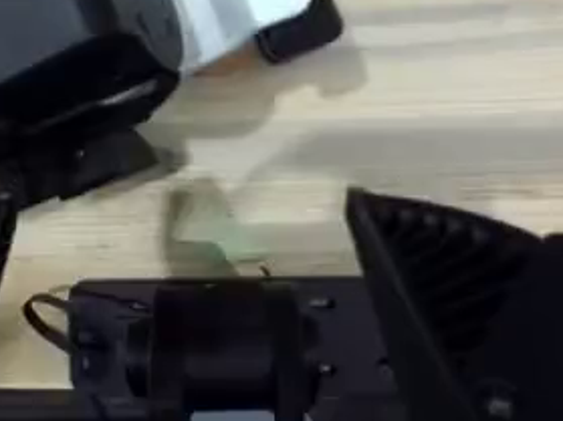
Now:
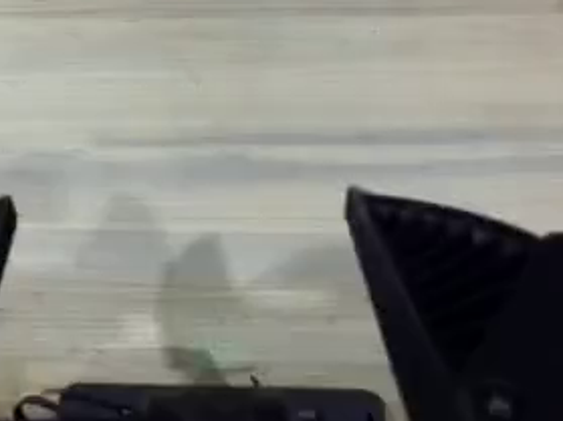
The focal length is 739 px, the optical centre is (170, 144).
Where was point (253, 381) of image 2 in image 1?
[262, 271]
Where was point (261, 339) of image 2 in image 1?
[272, 229]
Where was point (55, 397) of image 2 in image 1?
[64, 294]
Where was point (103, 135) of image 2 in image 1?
hidden
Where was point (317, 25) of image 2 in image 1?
out of view
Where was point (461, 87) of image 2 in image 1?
out of view
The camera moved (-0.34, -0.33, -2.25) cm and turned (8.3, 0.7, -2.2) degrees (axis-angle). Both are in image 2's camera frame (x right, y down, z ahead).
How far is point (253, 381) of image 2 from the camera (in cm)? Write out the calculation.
In image 1: (262, 271)
Lens distortion: small
Without the rotation = (262, 271) rotated by (-8.3, -0.7, 2.2) degrees = (249, 388)
Parallax in y = 388 - 381 = 7 px, too small to triangulate
Depth: about 46.2 cm
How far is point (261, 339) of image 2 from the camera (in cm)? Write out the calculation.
In image 1: (272, 229)
Lens distortion: small
Without the rotation = (272, 229) rotated by (-8.3, -0.7, 2.2) degrees = (260, 344)
Parallax in y = 344 - 339 = 5 px, too small to triangulate
Depth: about 46.5 cm
